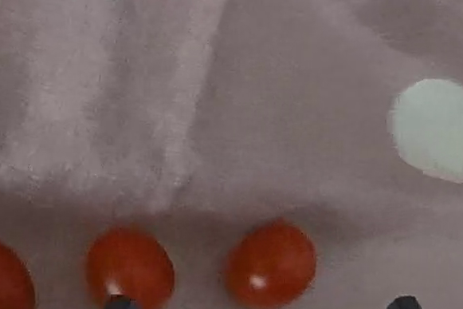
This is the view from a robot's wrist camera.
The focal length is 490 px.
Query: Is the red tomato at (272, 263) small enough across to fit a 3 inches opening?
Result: Yes
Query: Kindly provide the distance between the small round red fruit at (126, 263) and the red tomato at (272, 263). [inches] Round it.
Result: 2 inches
